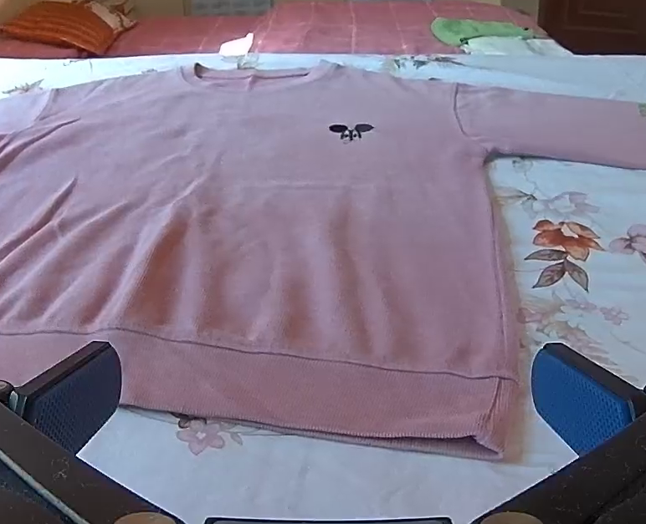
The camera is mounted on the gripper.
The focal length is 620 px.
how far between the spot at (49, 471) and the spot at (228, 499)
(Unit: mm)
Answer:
182
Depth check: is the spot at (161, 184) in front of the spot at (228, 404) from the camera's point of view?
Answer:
No.
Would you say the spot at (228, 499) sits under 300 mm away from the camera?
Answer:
Yes.
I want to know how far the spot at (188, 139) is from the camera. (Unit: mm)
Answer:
525
